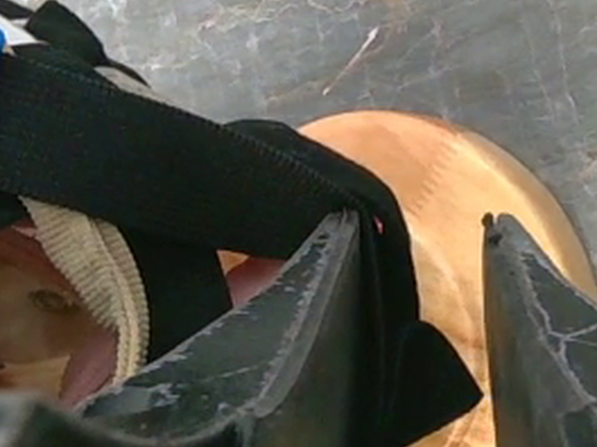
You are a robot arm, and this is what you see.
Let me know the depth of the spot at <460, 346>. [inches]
That's 10.4 inches.

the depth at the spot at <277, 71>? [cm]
It's about 34.0 centimetres away.

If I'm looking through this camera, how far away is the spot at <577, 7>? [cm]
Looks like 26.3 centimetres.

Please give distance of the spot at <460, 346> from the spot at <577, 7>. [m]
approx 0.111 metres

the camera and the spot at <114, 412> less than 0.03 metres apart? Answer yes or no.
No.

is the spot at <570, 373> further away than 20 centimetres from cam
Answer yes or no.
No.

